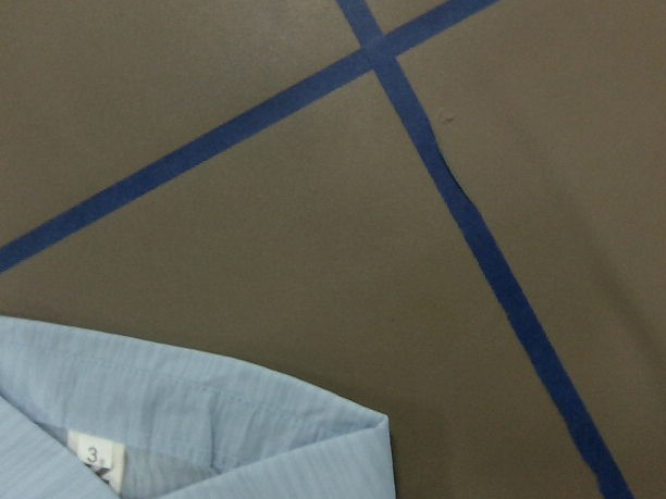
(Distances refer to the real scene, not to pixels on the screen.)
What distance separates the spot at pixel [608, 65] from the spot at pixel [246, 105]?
Around 142 millimeters.
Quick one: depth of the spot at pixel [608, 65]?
192 millimeters or so.
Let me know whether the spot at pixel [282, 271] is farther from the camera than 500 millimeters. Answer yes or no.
No.
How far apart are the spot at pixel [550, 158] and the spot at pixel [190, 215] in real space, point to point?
Just about 143 millimeters.
